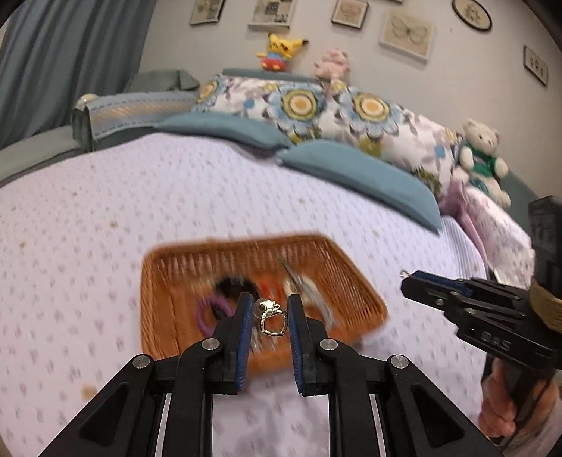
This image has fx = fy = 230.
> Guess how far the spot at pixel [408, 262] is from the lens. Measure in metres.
0.516 metres
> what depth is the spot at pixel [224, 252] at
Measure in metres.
0.319 metres
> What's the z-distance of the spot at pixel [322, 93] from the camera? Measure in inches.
37.9 inches
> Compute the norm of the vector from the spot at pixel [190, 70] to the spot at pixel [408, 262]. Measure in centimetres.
191.2 centimetres
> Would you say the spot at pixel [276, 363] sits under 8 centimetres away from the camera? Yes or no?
No
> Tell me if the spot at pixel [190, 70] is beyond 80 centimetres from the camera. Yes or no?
Yes
